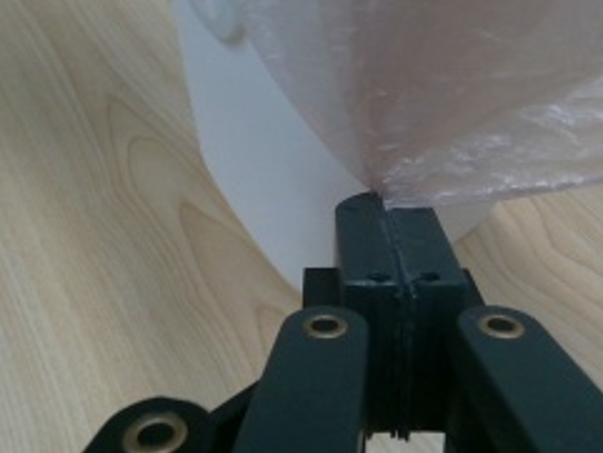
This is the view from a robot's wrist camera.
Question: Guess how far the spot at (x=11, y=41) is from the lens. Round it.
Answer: 27 cm.

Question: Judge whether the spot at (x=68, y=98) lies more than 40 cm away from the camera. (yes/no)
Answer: no

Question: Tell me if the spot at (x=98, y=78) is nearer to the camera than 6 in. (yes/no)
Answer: no

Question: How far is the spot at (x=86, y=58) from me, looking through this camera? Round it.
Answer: Roughly 27 cm.

